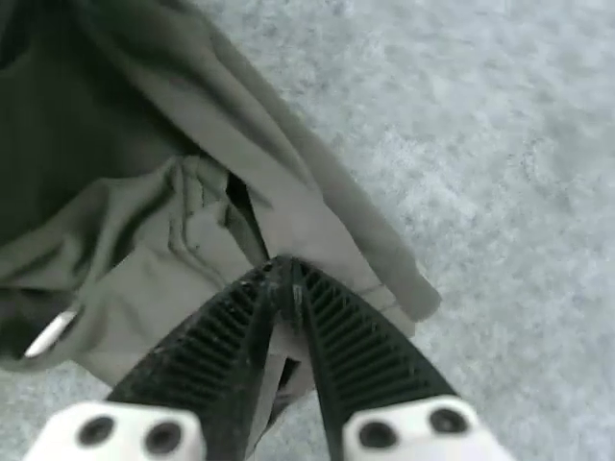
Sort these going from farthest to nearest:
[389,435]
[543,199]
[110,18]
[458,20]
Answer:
1. [543,199]
2. [458,20]
3. [110,18]
4. [389,435]

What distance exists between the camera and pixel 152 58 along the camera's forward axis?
5.76 inches

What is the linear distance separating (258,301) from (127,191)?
78 millimetres

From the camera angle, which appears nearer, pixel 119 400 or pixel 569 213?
pixel 119 400

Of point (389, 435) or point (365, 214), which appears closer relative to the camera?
point (389, 435)

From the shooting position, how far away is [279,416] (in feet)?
0.669

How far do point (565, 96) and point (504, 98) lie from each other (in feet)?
0.089

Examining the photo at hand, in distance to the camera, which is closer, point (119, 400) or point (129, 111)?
point (119, 400)

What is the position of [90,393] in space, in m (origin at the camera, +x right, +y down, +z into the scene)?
(-0.091, 0.073, 0.188)

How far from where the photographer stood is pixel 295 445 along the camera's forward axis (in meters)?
0.213

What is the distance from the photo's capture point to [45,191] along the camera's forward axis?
158mm

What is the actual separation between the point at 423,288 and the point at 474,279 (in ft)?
0.089

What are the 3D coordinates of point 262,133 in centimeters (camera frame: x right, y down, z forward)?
(-1.3, -3.1, 14.8)

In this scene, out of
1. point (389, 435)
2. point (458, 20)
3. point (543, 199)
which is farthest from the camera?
point (543, 199)

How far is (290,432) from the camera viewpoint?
21.1 centimetres

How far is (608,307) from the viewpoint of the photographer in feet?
0.715

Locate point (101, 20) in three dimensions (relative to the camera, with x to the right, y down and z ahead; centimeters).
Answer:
(-6.6, -6.7, 14.3)

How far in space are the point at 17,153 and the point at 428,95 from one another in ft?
0.494

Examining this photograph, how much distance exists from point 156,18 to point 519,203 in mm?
161

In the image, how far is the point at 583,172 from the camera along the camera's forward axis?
191 mm

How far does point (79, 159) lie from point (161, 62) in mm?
47

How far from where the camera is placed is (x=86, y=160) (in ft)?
0.521

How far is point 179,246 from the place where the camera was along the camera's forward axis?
0.167 meters
